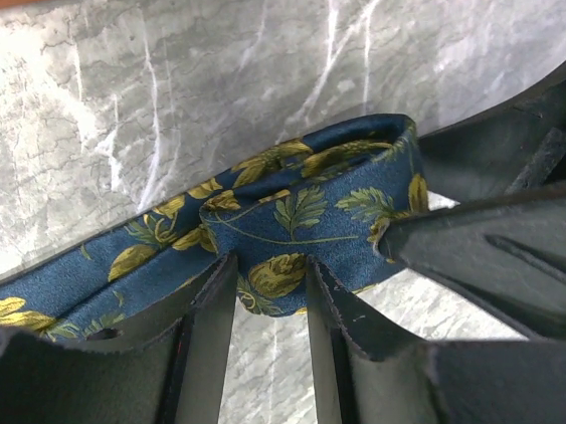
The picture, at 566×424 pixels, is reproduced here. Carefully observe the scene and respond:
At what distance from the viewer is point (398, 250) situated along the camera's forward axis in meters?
0.135

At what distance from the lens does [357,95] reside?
186mm

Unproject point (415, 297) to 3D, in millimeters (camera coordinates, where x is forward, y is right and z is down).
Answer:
(256, 87, 56)

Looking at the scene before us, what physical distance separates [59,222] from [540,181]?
0.213 m

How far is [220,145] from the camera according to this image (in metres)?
0.164

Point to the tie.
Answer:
[308, 215]

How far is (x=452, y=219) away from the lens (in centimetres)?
12.5

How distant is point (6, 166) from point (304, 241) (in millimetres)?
105

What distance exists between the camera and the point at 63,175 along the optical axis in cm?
14.1

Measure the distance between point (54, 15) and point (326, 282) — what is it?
120 mm

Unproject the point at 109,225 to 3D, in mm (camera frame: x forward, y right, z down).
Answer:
(154, -68, 5)

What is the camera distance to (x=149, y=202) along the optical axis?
15.8 cm

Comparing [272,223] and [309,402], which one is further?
[309,402]

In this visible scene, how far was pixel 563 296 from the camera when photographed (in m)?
0.125

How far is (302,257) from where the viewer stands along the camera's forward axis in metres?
0.147

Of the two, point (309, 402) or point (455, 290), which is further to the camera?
point (309, 402)

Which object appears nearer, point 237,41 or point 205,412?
point 205,412

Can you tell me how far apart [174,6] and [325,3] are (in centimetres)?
6.3
